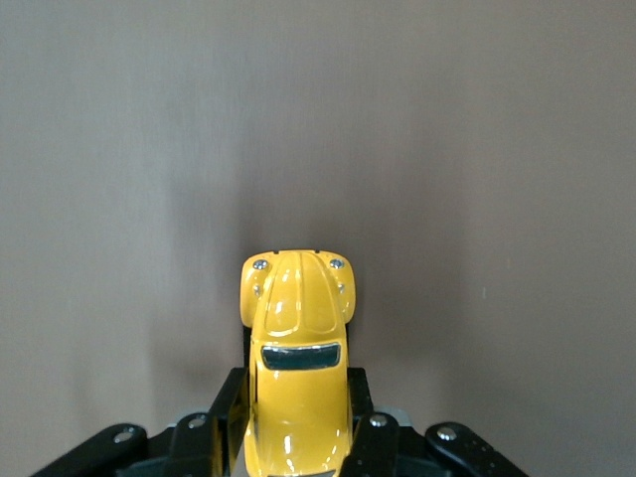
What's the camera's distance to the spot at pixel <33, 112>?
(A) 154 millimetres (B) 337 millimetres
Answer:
(A) 154 millimetres
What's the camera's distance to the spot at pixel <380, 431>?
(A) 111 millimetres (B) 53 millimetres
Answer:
(A) 111 millimetres
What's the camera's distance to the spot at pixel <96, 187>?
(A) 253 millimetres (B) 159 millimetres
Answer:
(B) 159 millimetres
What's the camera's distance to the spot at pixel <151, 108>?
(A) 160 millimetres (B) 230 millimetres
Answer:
(A) 160 millimetres
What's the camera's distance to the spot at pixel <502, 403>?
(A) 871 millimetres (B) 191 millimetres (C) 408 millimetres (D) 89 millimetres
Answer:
(B) 191 millimetres
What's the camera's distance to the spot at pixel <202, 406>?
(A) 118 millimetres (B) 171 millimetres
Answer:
(B) 171 millimetres
